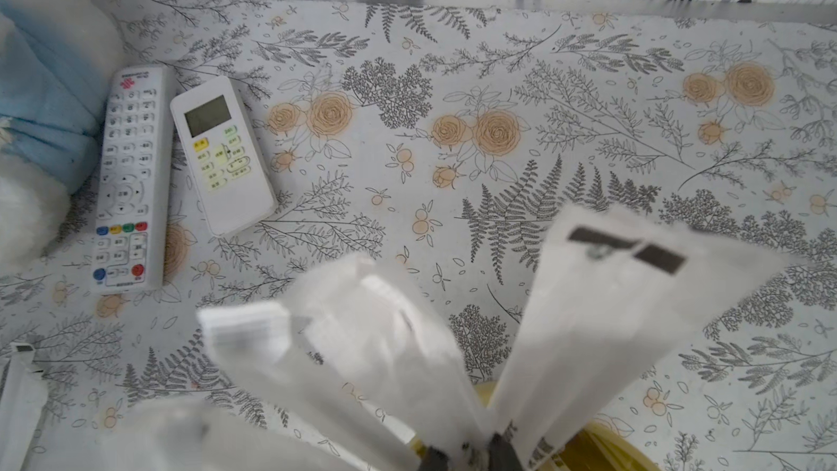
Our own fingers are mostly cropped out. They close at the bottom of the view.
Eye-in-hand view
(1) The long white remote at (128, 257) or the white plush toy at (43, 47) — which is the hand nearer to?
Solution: The long white remote
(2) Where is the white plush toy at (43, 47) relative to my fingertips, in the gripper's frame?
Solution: Left by 29.6 cm, up by 10.0 cm, forward by 21.6 cm
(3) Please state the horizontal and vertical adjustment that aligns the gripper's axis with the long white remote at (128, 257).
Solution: Left by 26.4 cm, down by 3.4 cm
